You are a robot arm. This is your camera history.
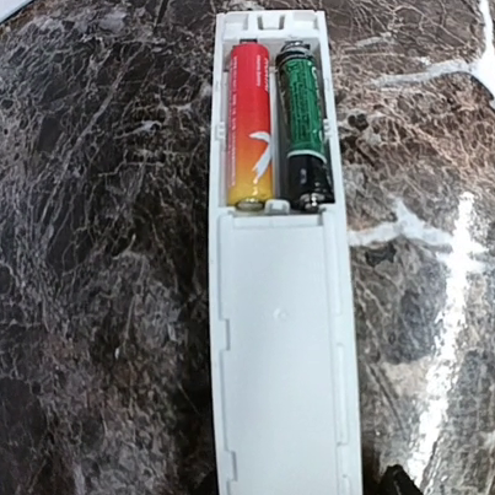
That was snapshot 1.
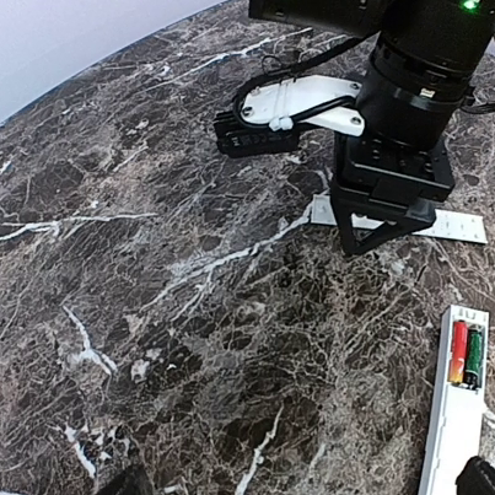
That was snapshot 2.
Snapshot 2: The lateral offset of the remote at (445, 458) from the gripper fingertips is 8 cm right.
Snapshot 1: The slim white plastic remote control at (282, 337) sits 4 cm from the gripper's fingertips.
